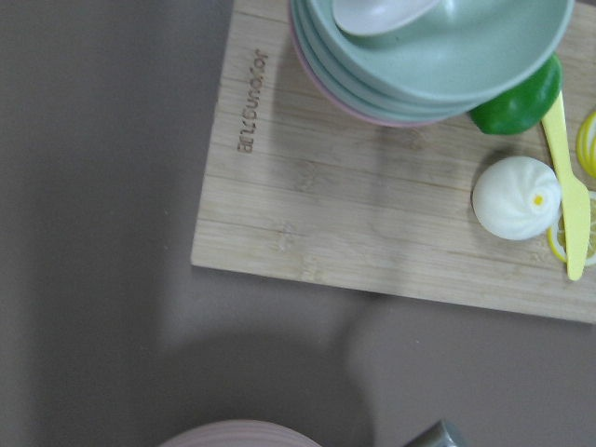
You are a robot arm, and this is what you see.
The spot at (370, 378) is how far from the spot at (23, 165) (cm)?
29.9 centimeters.

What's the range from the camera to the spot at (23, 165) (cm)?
29.8 centimeters.

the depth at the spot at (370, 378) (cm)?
34.0 centimeters.

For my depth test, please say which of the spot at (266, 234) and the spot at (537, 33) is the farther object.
The spot at (266, 234).

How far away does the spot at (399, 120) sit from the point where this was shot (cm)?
23.7 centimeters.

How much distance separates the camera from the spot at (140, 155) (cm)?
30.6 centimeters.

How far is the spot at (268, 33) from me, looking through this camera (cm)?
29.3 centimeters.

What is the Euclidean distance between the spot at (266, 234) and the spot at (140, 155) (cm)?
10.6 centimeters.

